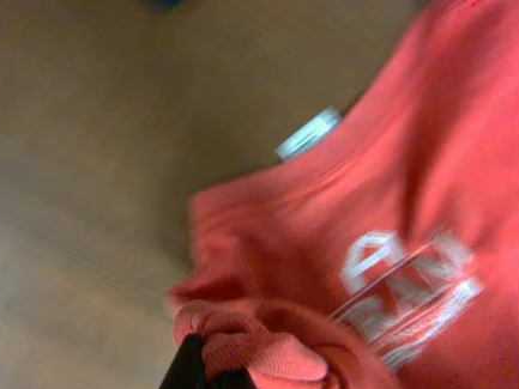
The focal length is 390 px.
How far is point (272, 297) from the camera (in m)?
0.23
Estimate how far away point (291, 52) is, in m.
0.23
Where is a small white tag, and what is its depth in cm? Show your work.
Position in the image: (319, 127)
Edge pixels: (280, 158), (337, 114)
Apparent size = √((337 − 280)² + (158 − 114)²) = 72 px
Physical size ≈ 4.3 cm
Distance from the camera = focal length × physical size ÷ apparent size = 390 × 4.3 ÷ 72 = 23.3 cm
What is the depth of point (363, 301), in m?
0.24
